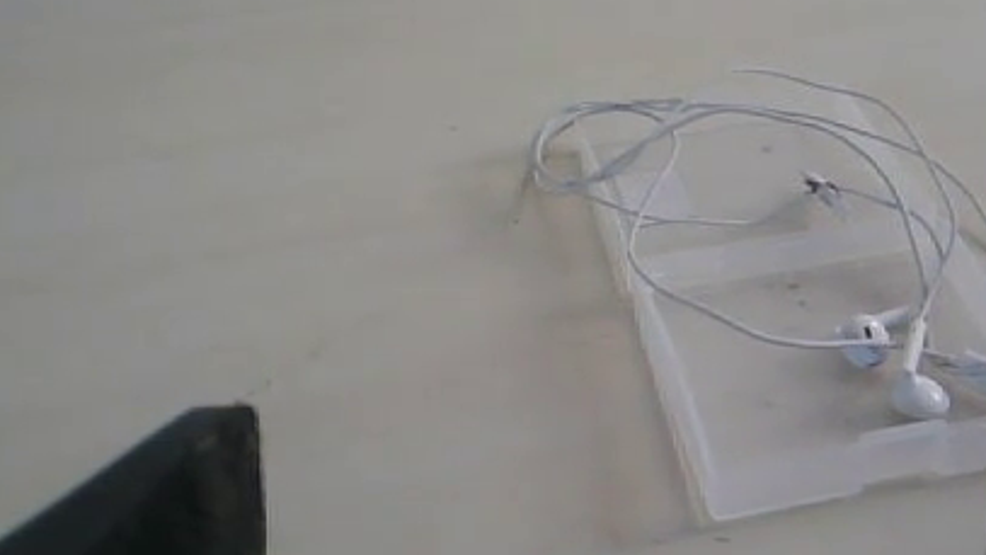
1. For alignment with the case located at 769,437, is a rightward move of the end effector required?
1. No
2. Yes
2.
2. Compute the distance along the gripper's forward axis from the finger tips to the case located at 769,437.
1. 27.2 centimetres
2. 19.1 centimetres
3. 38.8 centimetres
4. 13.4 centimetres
2.
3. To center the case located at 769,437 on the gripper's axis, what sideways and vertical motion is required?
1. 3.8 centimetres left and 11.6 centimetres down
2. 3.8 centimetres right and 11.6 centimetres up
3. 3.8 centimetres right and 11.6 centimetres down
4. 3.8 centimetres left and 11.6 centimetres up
3.
